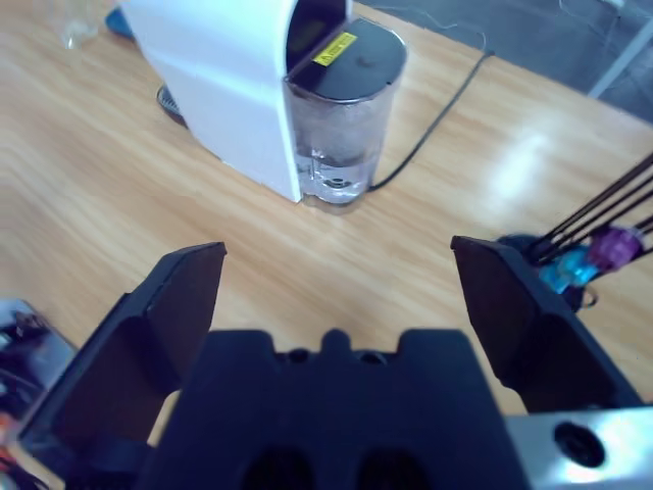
What's the distance from my viewpoint to the surface at x=599, y=181? -> 40.3 cm
I'm trying to figure out how much farther back the surface at x=522, y=31 is than the surface at x=555, y=336. Any idea? -> 172.0 cm
Is the surface at x=179, y=334 in excess of 6 cm from the lens? -> yes
What is the distance between the camera and the surface at x=545, y=21? -> 184.1 cm
Any idea how far the surface at x=179, y=334 is from the surface at x=599, y=181? -> 52.7 cm
How far apart, point to point, are the surface at x=555, y=336 and the surface at x=545, y=21? -> 264.7 cm
need distance the surface at x=424, y=204 to the surface at x=522, y=31 -> 217.5 cm
how far away is the surface at x=60, y=119 from the camera in this shot -> 43.5 cm
